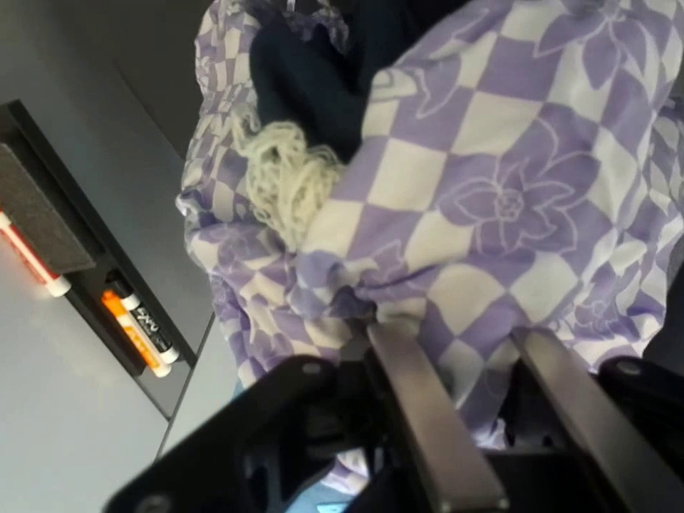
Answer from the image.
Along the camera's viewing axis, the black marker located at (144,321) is 55.5 centimeters out.
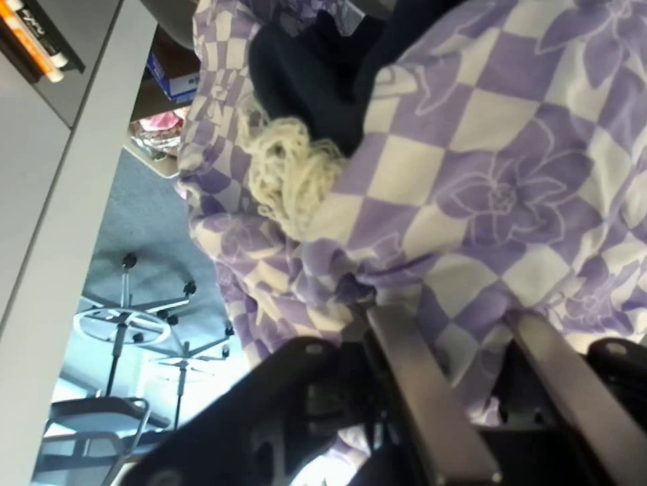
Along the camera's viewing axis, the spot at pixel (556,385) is 9.8 centimeters out.
